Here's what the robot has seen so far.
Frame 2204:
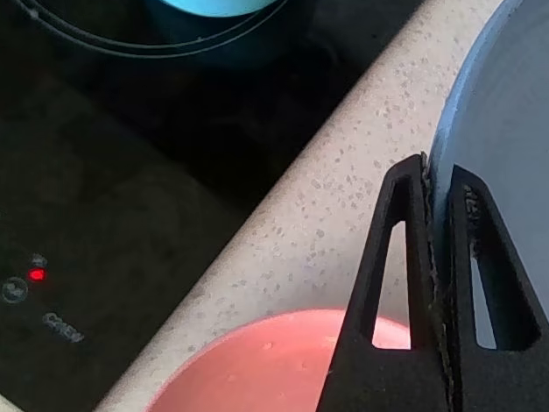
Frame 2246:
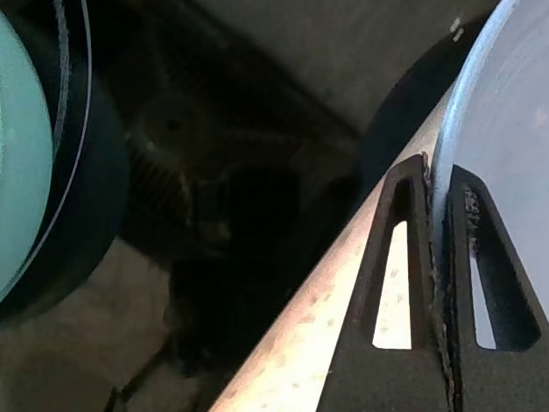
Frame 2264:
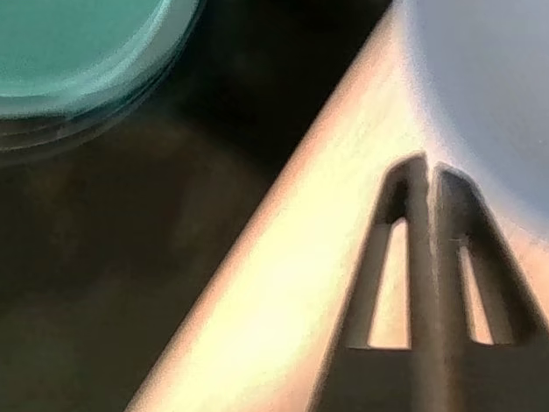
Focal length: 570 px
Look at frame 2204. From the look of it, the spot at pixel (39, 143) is 33.0 centimetres from the camera.
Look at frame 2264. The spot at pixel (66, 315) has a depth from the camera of 26.2 centimetres.
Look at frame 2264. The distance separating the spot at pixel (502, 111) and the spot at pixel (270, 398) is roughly 16.1 centimetres.
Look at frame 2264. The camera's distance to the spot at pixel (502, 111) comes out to 23.3 centimetres.
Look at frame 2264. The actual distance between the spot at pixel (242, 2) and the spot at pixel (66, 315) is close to 15.1 centimetres.
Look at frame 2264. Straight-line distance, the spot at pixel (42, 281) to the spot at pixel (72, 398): 5.2 centimetres.
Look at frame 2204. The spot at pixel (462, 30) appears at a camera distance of 33.0 centimetres.
